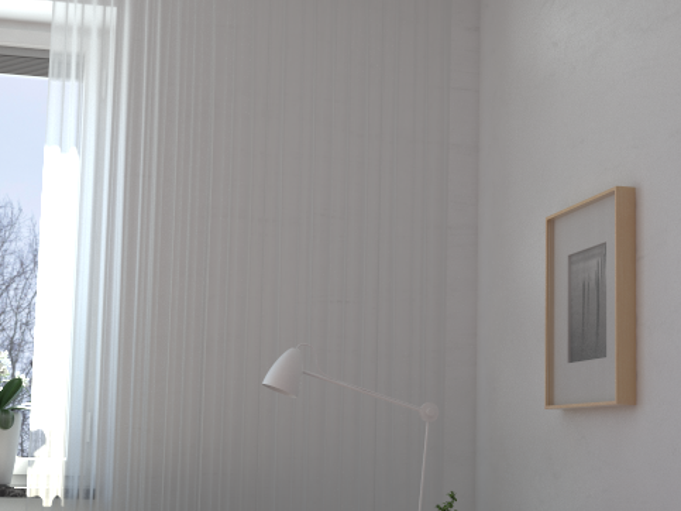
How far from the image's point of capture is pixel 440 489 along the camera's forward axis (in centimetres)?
393

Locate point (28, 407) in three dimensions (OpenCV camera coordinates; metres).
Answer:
(-0.95, 0.46, 3.75)

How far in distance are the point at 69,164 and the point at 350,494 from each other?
1.33 meters

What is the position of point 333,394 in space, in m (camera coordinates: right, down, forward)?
(-0.02, 0.43, 3.87)

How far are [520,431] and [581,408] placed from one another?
1.40ft

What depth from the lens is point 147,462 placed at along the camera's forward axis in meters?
3.72

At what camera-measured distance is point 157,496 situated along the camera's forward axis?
369cm

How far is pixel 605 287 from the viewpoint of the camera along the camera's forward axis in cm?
308

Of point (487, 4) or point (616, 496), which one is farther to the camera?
point (487, 4)

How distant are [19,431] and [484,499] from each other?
1.46 metres

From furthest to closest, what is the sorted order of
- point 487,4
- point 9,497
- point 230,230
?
point 487,4 → point 230,230 → point 9,497

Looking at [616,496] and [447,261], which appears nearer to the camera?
[616,496]

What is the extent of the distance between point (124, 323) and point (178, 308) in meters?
0.17

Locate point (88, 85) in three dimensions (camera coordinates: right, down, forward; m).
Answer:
(-0.77, -0.52, 3.82)

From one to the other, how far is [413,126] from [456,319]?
2.09ft

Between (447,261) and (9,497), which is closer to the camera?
(9,497)

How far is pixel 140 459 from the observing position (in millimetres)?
3692

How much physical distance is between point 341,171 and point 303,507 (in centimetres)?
105

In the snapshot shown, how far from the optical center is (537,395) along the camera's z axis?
3562 millimetres

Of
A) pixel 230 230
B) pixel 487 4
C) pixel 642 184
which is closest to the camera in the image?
pixel 642 184

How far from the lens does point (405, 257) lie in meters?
3.98

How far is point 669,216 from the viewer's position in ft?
9.48

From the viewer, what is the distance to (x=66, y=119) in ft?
12.4
